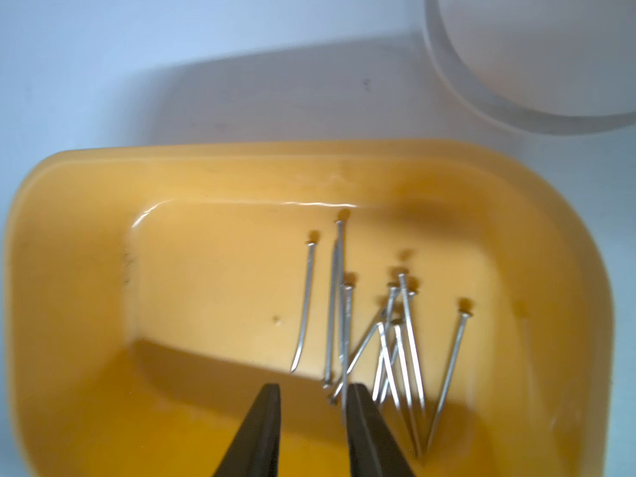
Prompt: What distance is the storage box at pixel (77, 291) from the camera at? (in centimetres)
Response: Its depth is about 16.9cm.

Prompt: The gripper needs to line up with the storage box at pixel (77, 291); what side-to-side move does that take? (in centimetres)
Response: 13.8cm left or so.

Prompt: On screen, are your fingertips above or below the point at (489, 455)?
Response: In the photo, the fingertips are above the point at (489, 455).

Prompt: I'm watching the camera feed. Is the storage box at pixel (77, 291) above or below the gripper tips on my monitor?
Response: The storage box at pixel (77, 291) appears above the gripper tips in the picture.

